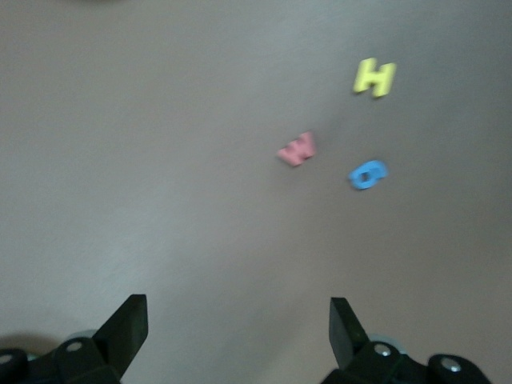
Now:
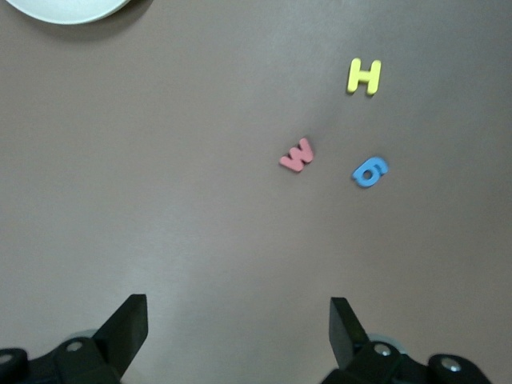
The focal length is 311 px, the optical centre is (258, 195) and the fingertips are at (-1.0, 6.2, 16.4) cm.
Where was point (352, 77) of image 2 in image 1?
[361, 77]
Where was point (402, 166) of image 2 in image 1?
[400, 171]
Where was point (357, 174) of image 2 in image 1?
[354, 175]
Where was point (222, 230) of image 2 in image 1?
[210, 216]
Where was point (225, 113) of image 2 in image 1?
[228, 96]
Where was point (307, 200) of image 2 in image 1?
[301, 196]
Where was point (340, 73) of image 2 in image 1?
[350, 71]
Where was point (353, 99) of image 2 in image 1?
[360, 99]
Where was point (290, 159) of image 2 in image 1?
[289, 152]
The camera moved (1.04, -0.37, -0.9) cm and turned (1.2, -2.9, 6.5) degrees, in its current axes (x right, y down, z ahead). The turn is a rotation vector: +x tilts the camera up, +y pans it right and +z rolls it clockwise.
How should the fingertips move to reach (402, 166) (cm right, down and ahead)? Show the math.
Match in image 1: (400, 171)
Lens distortion: small
Without the rotation = (400, 171) rotated by (-1.2, 2.9, -6.5) degrees = (416, 160)
Shift in x = 416 - 402 = 14 px
Pixels from centre = 416 - 258 = 158 px
Depth = (focal length × move right - pixels from centre × move ahead) / shift = (311 × 1.04 - 158 × (-0.9)) / 14 = (323.44 - (-142.2)) / 14 = 465.64 / 14 = 33.3 cm
Right of the camera = (x - centre x) × depth / focal length = (402 - 258) × 33.3 / 311 = 15.4 cm
Down from the camera = (y - centre y) × depth / focal length = (166 - 195) × 33.3 / 311 = -3.1 cm
Offset = (right, down, depth) - fingertips = (15.4, -3.1, 33.3) - (-1.0, 6.2, 16.4) = (16.4, -9.3, 16.9) cm
Between the fingers? no
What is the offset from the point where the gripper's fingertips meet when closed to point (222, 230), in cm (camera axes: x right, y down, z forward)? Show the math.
Match in image 1: (210, 216)
Lens distortion: small
Without the rotation = (210, 216) rotated by (-1.2, 2.9, -6.5) degrees = (229, 227)
Shift in x = 229 - 222 = 7 px, too small to triangulate
Depth ≈ 35.0 cm
Right of the camera = (x - centre x) × depth / focal length = (222 - 258) × 35.0 / 311 = -4.1 cm
Down from the camera = (y - centre y) × depth / focal length = (230 - 195) × 35.0 / 311 = 3.9 cm
Offset = (right, down, depth) - fingertips = (-4.1, 3.9, 35.0) - (-1.0, 6.2, 16.4) = (-3.1, -2.3, 18.6) cm
Between the fingers? no
